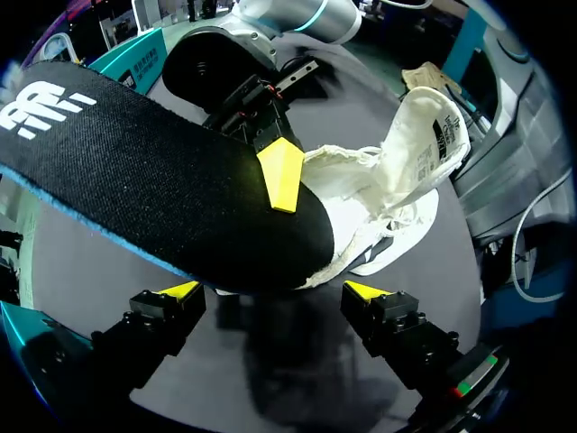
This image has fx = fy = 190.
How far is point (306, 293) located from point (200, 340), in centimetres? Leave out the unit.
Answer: 12.3
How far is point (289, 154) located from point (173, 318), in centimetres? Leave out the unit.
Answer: 10.0
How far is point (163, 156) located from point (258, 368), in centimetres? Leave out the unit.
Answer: 19.9
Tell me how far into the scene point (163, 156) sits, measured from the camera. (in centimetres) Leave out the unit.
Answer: 6.0
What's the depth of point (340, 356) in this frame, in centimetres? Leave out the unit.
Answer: 15.6
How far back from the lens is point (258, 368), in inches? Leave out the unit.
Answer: 5.8
